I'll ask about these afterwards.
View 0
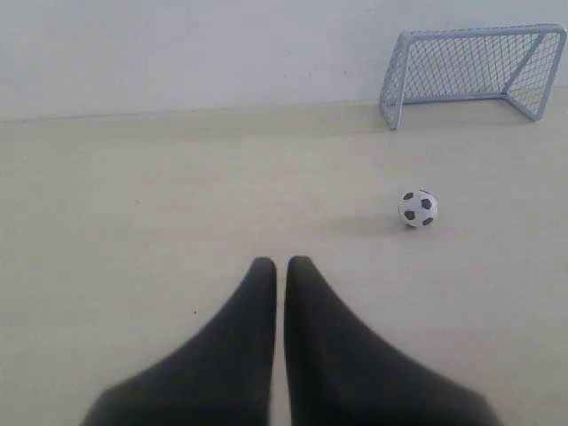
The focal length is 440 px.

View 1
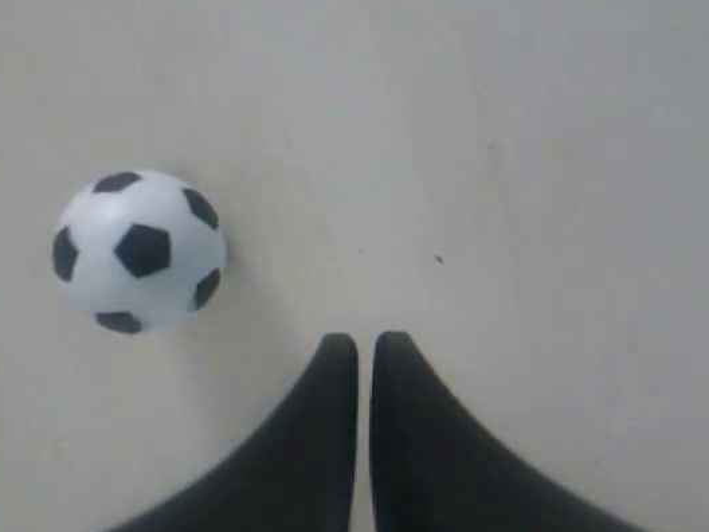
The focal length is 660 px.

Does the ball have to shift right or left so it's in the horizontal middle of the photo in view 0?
left
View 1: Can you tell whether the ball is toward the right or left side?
left
